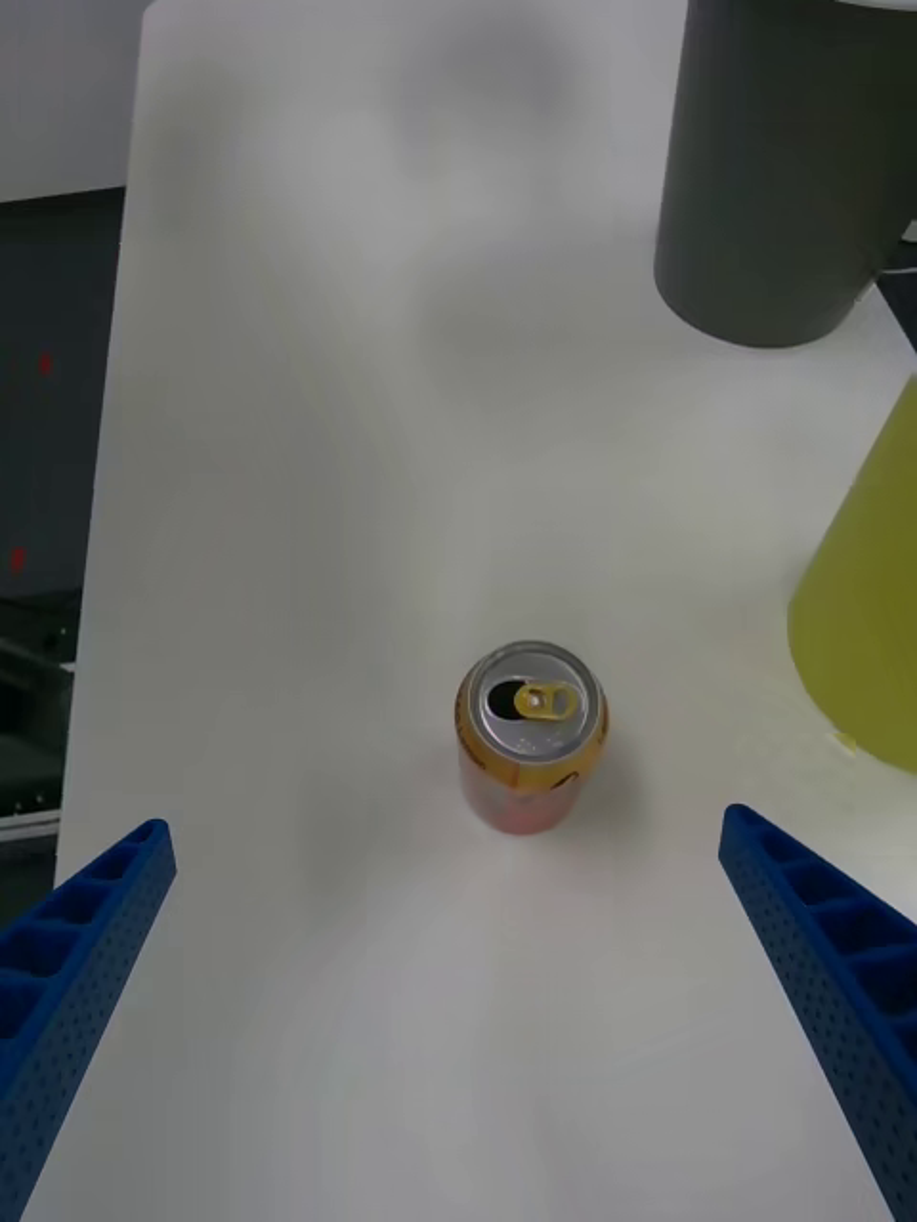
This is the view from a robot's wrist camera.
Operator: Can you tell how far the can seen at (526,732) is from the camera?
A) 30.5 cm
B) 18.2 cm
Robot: A) 30.5 cm
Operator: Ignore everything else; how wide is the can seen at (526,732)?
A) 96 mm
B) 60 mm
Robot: B) 60 mm
